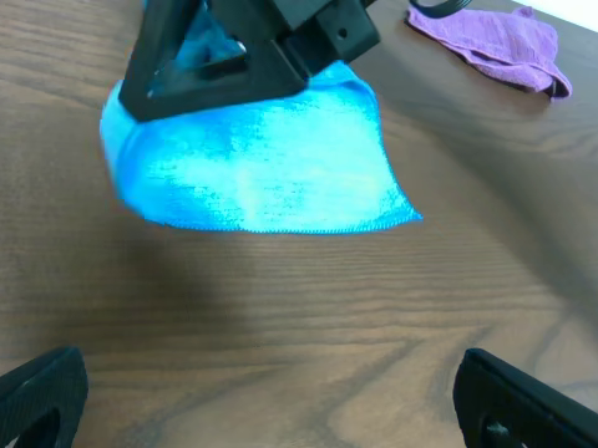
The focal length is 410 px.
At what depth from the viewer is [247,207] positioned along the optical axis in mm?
275

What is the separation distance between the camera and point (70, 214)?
0.716ft

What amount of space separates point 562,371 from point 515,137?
0.277 meters

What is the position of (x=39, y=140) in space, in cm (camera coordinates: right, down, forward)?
(-15.6, -5.0, 22.9)

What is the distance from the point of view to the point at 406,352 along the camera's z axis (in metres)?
0.284

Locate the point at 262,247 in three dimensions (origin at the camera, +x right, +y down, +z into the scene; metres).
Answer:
(-0.025, 0.015, 0.268)

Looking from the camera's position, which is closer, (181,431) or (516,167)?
(181,431)

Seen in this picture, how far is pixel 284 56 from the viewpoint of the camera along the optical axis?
13.9cm

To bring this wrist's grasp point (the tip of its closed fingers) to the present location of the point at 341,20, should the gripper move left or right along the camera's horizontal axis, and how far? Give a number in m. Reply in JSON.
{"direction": "right", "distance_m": 0.022}

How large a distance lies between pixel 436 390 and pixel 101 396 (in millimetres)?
213

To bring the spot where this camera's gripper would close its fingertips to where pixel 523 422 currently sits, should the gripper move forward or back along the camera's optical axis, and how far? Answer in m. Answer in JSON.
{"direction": "back", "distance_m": 0.020}

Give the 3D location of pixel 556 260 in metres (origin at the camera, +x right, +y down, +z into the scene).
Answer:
(0.255, 0.037, 0.421)

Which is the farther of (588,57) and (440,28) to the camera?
(588,57)

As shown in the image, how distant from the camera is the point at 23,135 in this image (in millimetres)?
225

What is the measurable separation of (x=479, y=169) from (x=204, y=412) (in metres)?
0.362

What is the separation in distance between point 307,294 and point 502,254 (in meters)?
0.217

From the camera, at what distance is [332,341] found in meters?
0.261

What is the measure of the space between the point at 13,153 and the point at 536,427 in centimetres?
26.2

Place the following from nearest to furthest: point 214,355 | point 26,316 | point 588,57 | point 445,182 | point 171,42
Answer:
point 171,42, point 26,316, point 214,355, point 445,182, point 588,57

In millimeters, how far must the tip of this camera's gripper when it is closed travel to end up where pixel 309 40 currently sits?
107

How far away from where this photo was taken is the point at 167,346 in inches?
8.35

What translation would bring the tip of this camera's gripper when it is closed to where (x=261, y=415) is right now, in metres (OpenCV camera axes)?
(-0.012, 0.071, 0.124)

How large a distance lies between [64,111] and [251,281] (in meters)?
0.161

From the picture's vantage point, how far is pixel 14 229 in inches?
7.90

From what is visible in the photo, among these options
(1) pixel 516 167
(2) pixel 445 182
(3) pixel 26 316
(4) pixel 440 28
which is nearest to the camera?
(3) pixel 26 316

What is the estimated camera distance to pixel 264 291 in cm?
25.4

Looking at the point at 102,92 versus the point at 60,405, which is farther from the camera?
the point at 102,92
